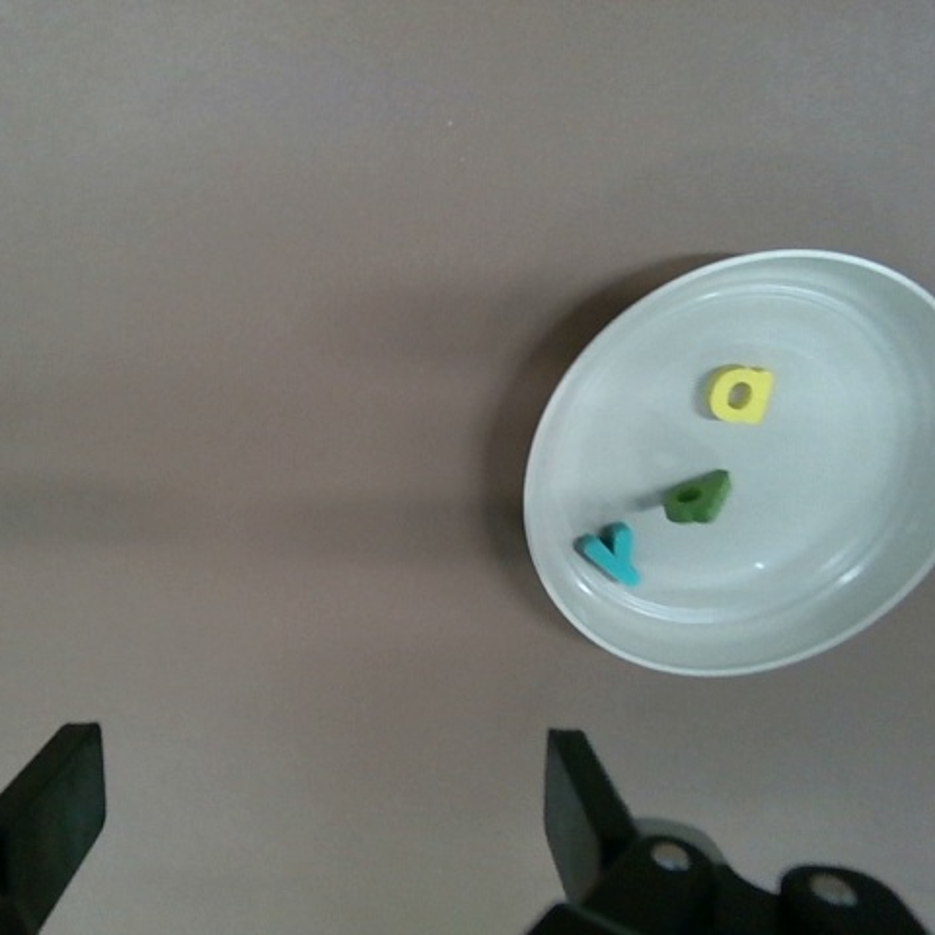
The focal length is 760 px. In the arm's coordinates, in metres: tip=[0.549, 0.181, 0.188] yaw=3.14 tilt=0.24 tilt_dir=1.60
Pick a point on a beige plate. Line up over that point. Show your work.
Beige plate: pixel (883, 583)
Where the gripper would land: (348, 455)
Error right in the picture ≈ 0.249 m
Error up in the picture ≈ -0.062 m
Picture right, in the arm's axes = (cos(yaw), sin(yaw)) = (cos(3.14), sin(3.14)) = (-1.000, 0.002)
Picture up, in the arm's axes = (-sin(yaw), cos(yaw)) = (-0.002, -1.000)
Move = error right × picture right + error up × picture up = 0.249 × (-1.000, 0.002) + (-0.062) × (-0.002, -1.000) = (-0.249, 0.062) m
Target = tip + move = (0.549, 0.181) + (-0.249, 0.062) = (0.300, 0.243) m
Distance to move = √((-0.249)² + 0.062²) = 0.257 m
Lined up before the move (within 0.02 m)? 0.257 ≥ 0.02, so no
